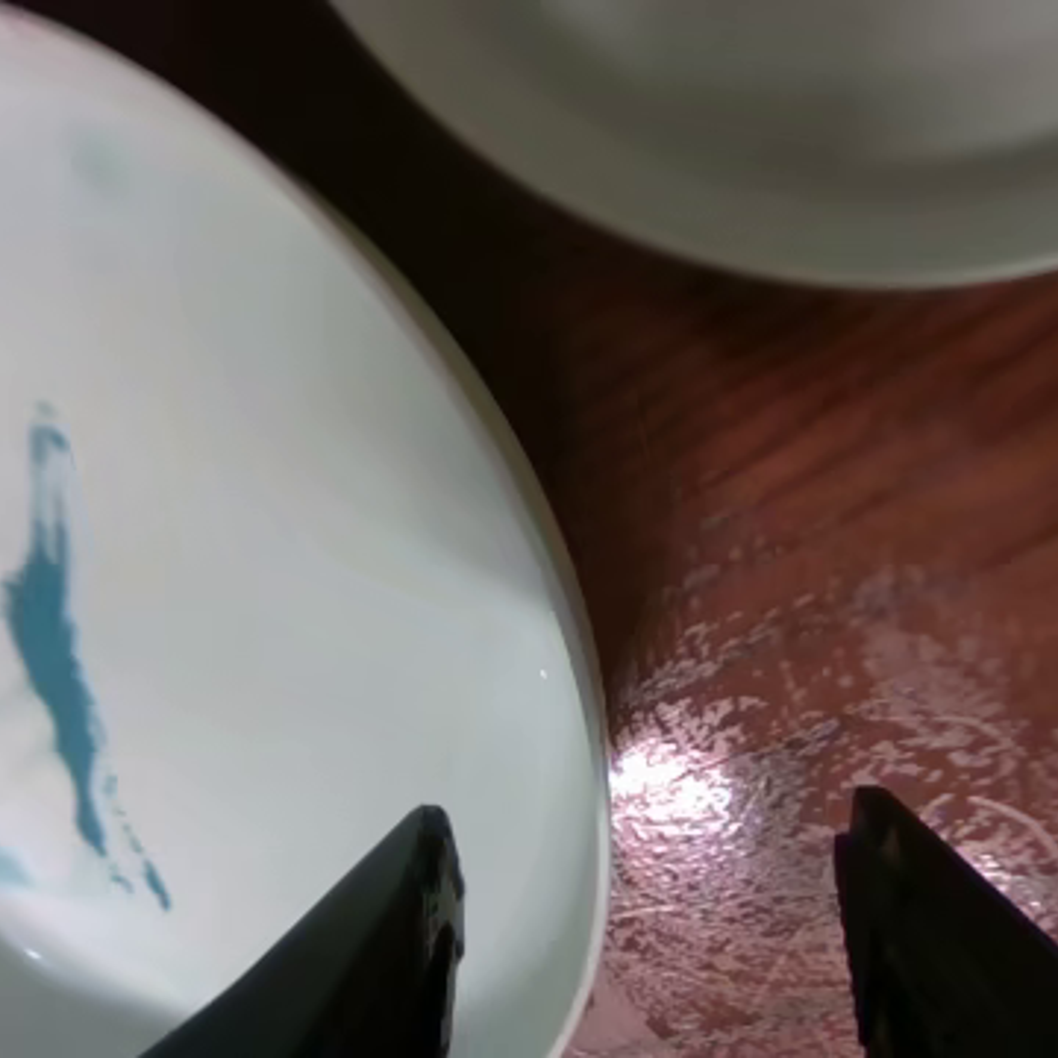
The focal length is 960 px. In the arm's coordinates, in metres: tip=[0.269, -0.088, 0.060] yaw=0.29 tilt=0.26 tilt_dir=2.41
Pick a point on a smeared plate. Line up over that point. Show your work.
Smeared plate: at (80, 648)
Going straight down, the gripper lands at: (684, 645)
Offset right in the image ≈ -0.101 m
Offset up in the image ≈ 0.000 m
Image right, in the arm's axes = (cos(yaw), sin(yaw)) = (cos(0.29), sin(0.29)) = (0.958, 0.286)
Image up, in the arm's axes = (-sin(yaw), cos(yaw)) = (-0.286, 0.958)
Move = offset right × image right + offset up × image up = -0.101 × (0.958, 0.286) + 0.000 × (-0.286, 0.958) = (-0.097, -0.029) m
Goal = tip + move = (0.269, -0.088) + (-0.097, -0.029) = (0.172, -0.117) m
Length of the move = √((-0.097)² + (-0.029)²) = 0.101 m
Already lined up (within 0.02 m)? 0.101 ≥ 0.02, so no
